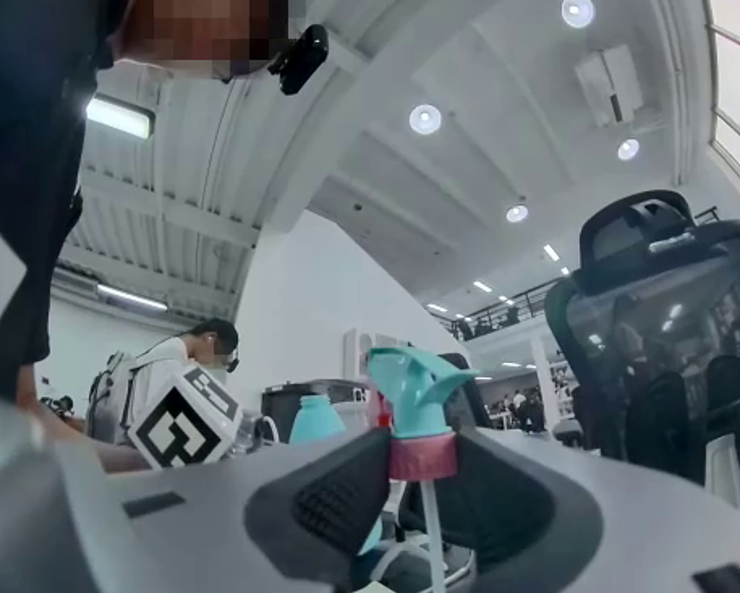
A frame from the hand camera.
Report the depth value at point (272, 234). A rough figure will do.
The distance from the camera to point (272, 234) is 212 centimeters.

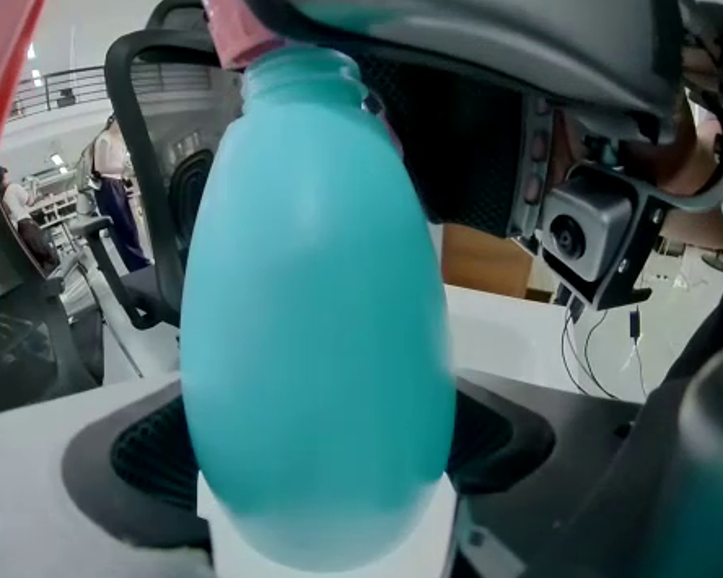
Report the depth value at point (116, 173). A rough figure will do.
The distance from the camera to point (116, 173) is 127 centimeters.

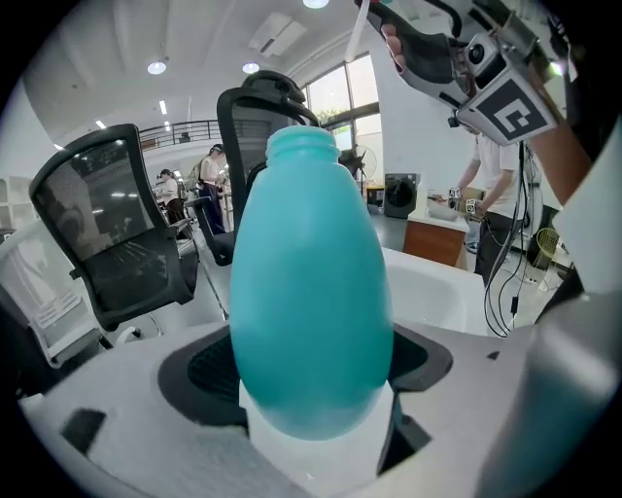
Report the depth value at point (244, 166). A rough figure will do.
The distance from the camera to point (244, 166) is 44 centimeters.

